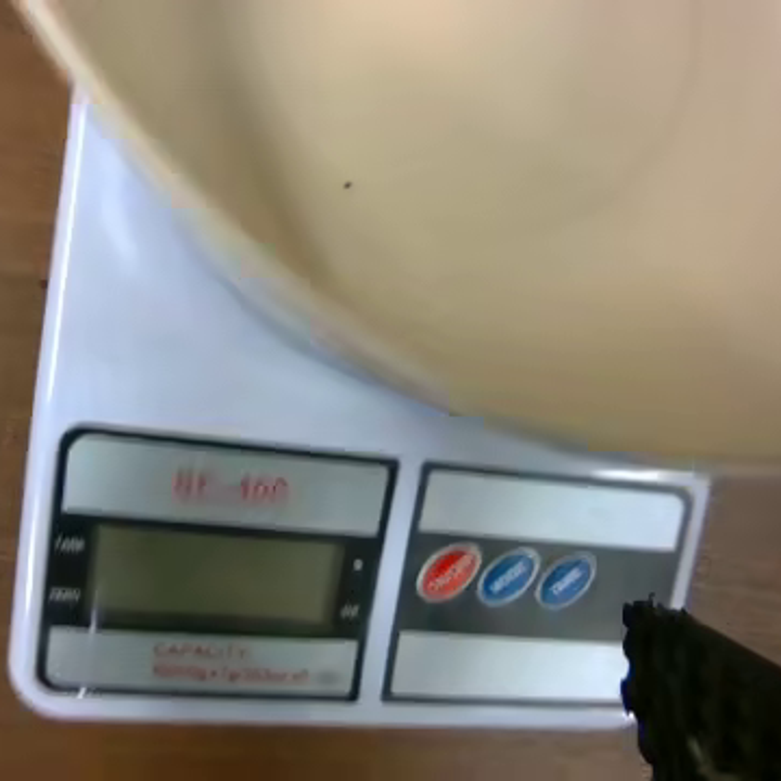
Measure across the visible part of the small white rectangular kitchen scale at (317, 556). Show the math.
True size ≈ 15.0 cm
Edge pixels: (36, 406), (705, 489)
Size in the image = sqrt((705 - 36)^2 + (489 - 406)^2) = 674 px
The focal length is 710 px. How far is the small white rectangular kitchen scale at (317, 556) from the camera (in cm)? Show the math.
Distance = focal length * true size / size in the image = 710 * 15.0 / 674 = 15.8 cm
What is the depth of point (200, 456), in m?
0.140
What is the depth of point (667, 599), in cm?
16.6
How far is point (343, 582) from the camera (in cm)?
15.0
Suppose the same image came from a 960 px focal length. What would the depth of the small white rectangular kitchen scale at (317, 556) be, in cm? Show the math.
Distance = focal length * true size / size in the image = 960 * 15.0 / 674 = 21.4 cm
